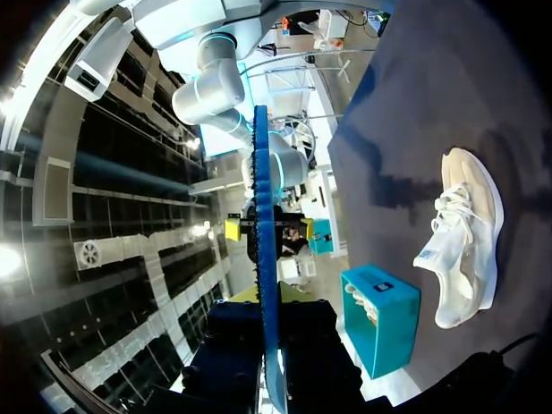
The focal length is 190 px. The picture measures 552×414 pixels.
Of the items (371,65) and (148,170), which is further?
(148,170)

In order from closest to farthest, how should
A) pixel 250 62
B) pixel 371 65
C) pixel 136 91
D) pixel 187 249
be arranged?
pixel 371 65, pixel 250 62, pixel 136 91, pixel 187 249

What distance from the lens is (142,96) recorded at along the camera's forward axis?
3903 mm

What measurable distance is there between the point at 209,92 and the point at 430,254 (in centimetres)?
51.9

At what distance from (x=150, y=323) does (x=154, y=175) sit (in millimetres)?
4237

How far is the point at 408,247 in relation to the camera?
1.394 ft

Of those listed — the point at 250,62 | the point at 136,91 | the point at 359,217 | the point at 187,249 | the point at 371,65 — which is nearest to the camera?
the point at 371,65

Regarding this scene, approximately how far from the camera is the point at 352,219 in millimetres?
888

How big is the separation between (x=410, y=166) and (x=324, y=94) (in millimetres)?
2877

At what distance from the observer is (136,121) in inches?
152.50

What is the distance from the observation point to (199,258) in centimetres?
664.4

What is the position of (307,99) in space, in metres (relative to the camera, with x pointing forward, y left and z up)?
(3.359, -0.642, 2.173)

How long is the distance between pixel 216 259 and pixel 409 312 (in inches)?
314.38

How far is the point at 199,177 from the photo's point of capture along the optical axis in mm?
7043

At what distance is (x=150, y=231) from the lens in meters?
4.53

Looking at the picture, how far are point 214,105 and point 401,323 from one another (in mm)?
741

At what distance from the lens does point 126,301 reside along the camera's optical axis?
3.13 m

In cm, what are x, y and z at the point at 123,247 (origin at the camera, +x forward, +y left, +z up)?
(346.3, 373.0, -97.5)

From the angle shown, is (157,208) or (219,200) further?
(219,200)

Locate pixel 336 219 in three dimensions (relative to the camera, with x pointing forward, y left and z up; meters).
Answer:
(1.598, -0.533, -0.108)

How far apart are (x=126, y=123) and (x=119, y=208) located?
230.0cm

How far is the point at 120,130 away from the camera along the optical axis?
3368 mm

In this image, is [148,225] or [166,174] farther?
[166,174]
